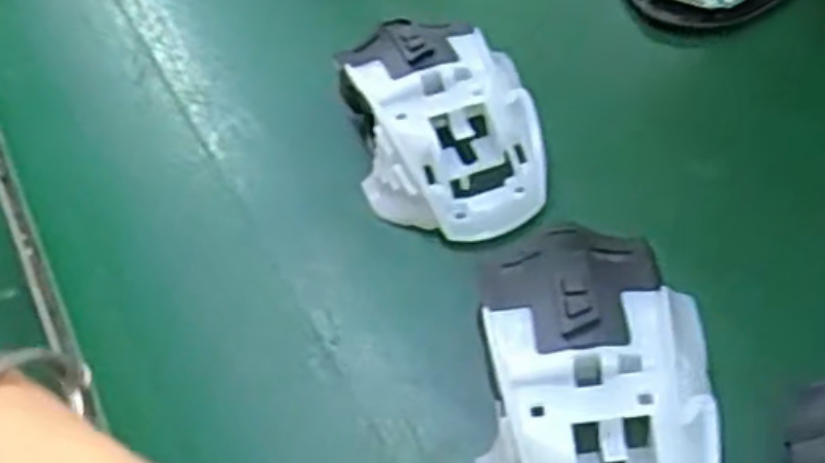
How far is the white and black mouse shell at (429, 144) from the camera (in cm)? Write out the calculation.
Endpoints: (456, 23), (456, 243)
Actual size ≈ 8.0 cm
Size in pixels = 243 - 23 = 220 px
Focal length ≈ 960 px
Depth = focal length * actual size / size in pixels = 960 * 8.0 / 220 = 34.9 cm
